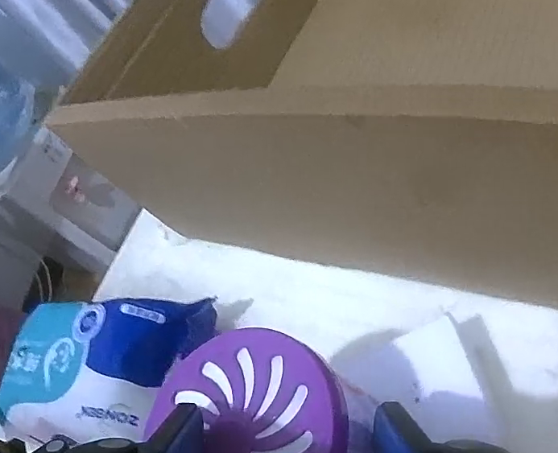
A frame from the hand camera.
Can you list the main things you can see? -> I can see a brown cardboard box, a purple lid with white stripes, a blue, teal and white package, a white surface and dark gripper tips.
Measured from the camera, is the spot at pixel [255, 110] farther than the spot at pixel [316, 12]? -> No.
Give the depth of the spot at pixel [126, 372] relative to the camera. -> 22.8 centimeters.
Tell me how far into the scene the open brown cardboard box at pixel [496, 183] sits, measured from the camera. -> 15.0 centimeters.
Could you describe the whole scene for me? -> A brown cardboard box with a cut-out hole in its side stands on a white surface and fills the upper part of the view. In front of it are a round purple lid with white curved stripes and a soft blue, teal and white package. Dark gripper tips show at the bottom edge, around the purple lid.
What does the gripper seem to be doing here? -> It seems to be picking up or holding the item with the purple lid, near a cardboard box.
